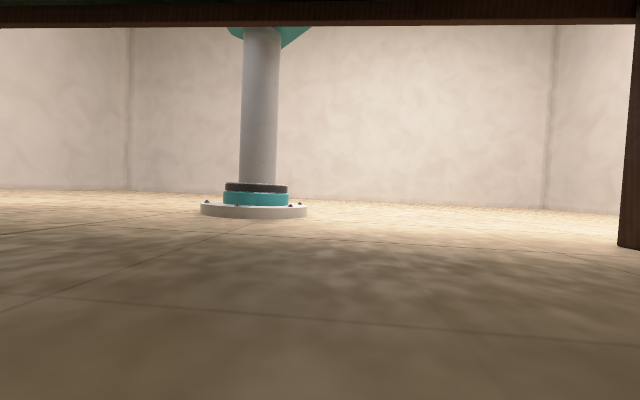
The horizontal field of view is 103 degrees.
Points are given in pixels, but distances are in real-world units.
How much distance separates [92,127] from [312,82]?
3.24 metres

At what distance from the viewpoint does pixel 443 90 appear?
12.623 ft

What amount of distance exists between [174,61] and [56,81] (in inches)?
60.96

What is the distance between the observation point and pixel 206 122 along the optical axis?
4157 mm

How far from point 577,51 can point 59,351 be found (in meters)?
5.16

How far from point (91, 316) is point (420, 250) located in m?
0.53

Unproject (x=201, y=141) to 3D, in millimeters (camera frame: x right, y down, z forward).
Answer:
(-1923, -949, 4173)

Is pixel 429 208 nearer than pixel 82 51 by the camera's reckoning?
Yes

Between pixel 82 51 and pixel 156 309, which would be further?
pixel 82 51

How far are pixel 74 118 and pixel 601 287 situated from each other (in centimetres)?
490.8

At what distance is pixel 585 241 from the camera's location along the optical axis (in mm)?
793

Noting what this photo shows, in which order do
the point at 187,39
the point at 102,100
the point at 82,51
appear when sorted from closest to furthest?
the point at 82,51 < the point at 102,100 < the point at 187,39

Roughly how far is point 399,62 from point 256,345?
14.665ft

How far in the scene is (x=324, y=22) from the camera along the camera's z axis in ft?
2.56

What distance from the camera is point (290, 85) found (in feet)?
13.22

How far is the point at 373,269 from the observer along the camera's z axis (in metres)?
0.40

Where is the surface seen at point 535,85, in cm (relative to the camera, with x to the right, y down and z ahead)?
(313.6, -166.6, 374.3)

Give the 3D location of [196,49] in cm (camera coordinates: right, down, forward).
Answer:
(-198.5, -241.9, 413.3)

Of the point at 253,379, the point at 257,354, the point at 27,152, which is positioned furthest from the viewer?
the point at 27,152

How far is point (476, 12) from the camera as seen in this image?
0.74 m

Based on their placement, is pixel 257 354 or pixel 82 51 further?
pixel 82 51

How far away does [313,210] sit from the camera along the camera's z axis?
1561 mm

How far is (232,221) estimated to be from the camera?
2.933ft
